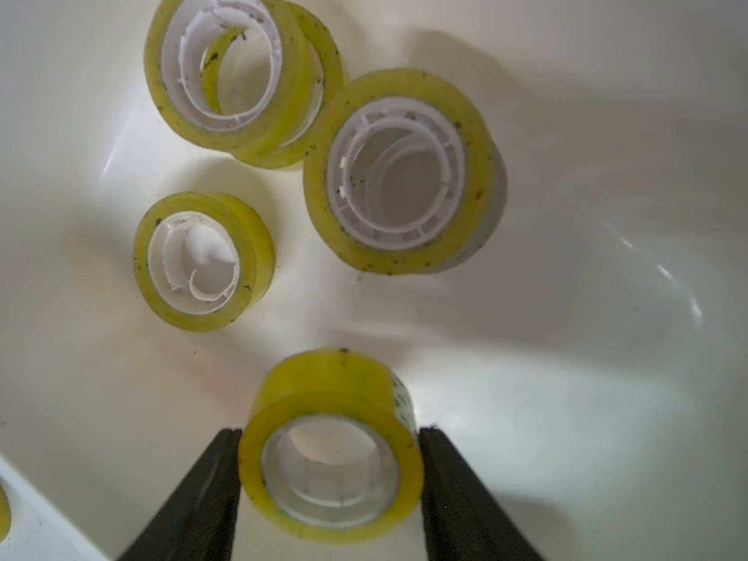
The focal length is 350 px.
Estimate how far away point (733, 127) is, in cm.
10.6
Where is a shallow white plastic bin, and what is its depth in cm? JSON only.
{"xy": [610, 359], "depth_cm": 12.0}
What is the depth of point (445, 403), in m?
0.13
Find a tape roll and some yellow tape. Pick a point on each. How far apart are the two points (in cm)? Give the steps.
Tape roll: at (199, 294), depth ≈ 13.4 cm
Yellow tape: at (224, 207), depth ≈ 12.1 cm
Offset in the image plane ≈ 3.2 cm
Depth offset = 13.4 - 12.1 = 1.3 cm
Total distance = sqrt(offset in the image plane^2 + depth offset^2) = sqrt(3.2^2 + 1.3^2) = 3.5 cm
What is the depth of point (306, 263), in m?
0.14
